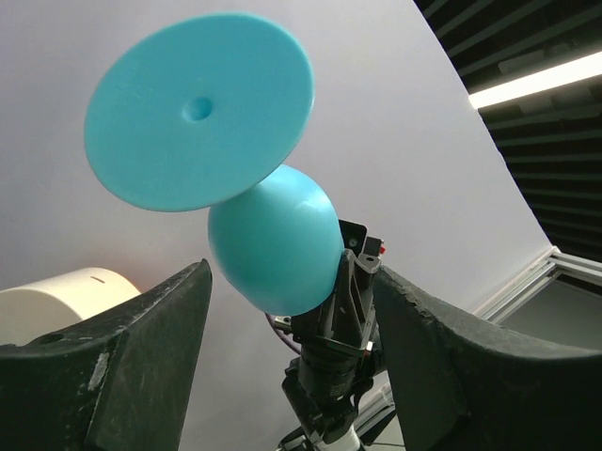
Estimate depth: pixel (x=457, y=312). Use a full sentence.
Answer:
The distance from the camera to pixel (x=457, y=312) comes out to 96 mm.
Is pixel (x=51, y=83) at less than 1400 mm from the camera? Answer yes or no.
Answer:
yes
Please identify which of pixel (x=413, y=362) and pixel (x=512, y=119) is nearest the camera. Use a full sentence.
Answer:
Of pixel (x=413, y=362) and pixel (x=512, y=119), the one in front from the camera's view is pixel (x=413, y=362).
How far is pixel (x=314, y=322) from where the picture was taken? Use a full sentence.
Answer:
In camera coordinates, pixel (x=314, y=322) has a depth of 274 mm.
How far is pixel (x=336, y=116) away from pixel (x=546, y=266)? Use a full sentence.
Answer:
From pixel (x=336, y=116) to pixel (x=546, y=266) it is 527 mm.
